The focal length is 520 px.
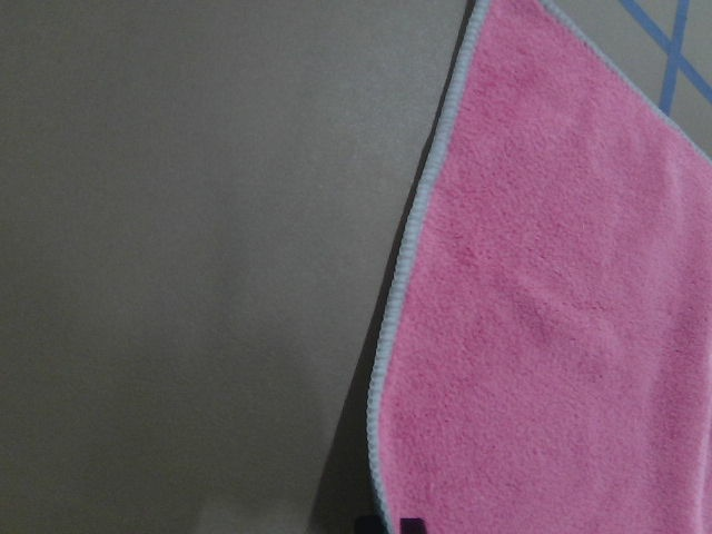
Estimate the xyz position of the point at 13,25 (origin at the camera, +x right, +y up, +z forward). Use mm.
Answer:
(-88, 63, 131)

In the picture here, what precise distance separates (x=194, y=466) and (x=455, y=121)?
15.0 cm

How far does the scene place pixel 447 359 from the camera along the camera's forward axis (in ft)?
0.608

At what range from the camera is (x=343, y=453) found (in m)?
0.166

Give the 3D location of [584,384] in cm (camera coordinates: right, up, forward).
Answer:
(9.7, -4.9, 21.8)

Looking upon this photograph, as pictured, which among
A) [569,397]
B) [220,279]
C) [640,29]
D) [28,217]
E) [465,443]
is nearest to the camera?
[28,217]

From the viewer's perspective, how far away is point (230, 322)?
0.498 feet

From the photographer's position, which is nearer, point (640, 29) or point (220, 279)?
point (220, 279)

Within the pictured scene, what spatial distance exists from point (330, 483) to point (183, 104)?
0.124 metres

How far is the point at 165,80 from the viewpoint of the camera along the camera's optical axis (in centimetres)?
14.9

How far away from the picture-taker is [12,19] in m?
0.131

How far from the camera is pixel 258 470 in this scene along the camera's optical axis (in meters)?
0.152

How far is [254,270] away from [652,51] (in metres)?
0.253

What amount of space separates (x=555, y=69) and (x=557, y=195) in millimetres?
58

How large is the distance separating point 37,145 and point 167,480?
0.309ft

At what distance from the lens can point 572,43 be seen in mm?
240

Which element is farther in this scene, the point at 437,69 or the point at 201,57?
the point at 437,69

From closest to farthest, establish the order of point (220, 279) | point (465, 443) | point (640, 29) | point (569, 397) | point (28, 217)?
point (28, 217) → point (220, 279) → point (465, 443) → point (569, 397) → point (640, 29)

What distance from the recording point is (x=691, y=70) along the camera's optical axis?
29.4cm

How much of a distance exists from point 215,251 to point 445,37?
127 millimetres

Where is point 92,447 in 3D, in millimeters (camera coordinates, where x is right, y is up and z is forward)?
(-67, -46, 132)

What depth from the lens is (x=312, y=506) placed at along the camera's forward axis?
0.159m

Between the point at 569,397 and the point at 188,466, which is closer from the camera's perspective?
the point at 188,466
